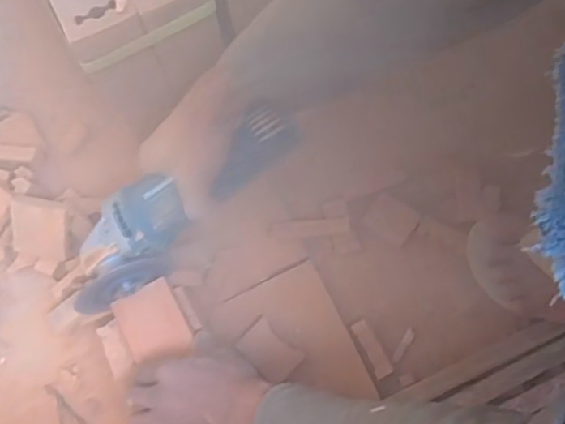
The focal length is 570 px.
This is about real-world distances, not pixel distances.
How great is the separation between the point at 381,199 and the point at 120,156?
0.324 metres

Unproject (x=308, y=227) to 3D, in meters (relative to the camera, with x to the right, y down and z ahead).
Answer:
(0.029, 0.017, 0.642)

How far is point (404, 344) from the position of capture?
1.968ft

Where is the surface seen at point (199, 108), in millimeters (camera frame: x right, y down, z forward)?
(-69, -86, 484)

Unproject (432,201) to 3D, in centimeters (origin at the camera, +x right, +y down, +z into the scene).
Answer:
(16.8, -1.2, 63.8)

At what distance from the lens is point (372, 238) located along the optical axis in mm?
632

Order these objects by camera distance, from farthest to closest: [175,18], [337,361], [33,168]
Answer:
[33,168] > [337,361] > [175,18]

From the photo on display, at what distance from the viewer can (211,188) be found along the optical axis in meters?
0.520

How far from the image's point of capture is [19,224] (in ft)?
2.077

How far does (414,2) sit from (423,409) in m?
0.272

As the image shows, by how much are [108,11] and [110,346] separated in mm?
321

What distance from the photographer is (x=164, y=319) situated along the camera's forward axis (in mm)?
578

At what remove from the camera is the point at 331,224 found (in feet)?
2.101

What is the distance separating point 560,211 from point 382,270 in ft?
1.203

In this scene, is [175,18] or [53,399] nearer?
[175,18]

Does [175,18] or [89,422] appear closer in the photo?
[175,18]

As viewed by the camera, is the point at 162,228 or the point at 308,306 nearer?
the point at 162,228

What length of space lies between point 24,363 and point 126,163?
257mm

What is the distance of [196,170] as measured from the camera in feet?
1.665

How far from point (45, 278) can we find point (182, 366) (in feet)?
0.805

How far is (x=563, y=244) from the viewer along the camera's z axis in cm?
27.0

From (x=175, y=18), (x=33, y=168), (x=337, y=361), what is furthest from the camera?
(x=33, y=168)

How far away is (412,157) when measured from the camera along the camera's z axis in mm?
653
